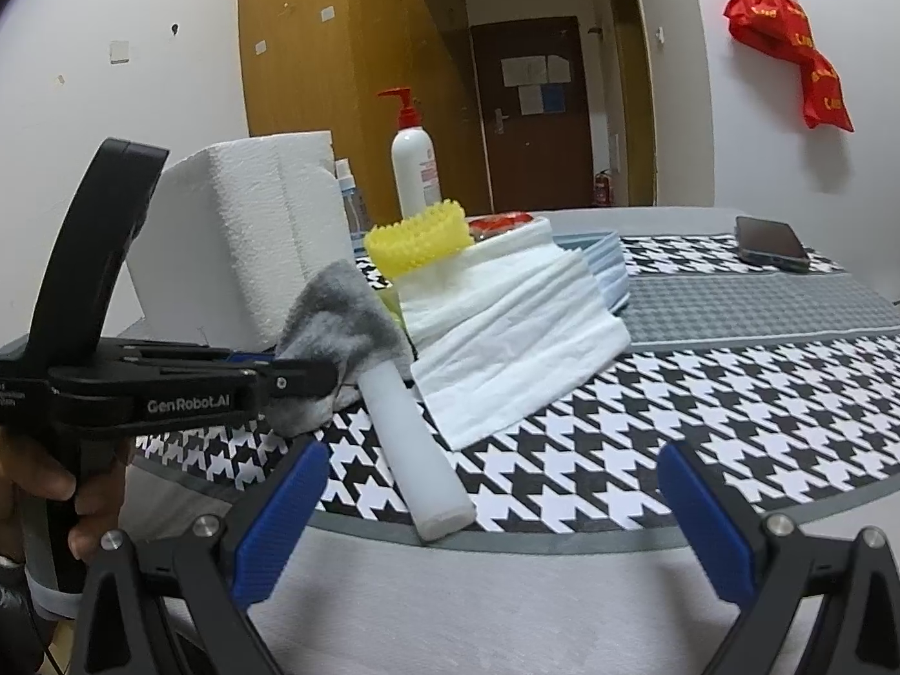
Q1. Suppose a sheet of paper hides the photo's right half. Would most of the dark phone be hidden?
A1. yes

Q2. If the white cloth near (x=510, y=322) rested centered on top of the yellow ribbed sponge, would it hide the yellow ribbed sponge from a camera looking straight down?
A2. yes

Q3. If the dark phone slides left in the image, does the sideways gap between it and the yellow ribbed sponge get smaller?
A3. yes

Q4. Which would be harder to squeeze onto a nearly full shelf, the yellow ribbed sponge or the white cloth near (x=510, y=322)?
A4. the white cloth

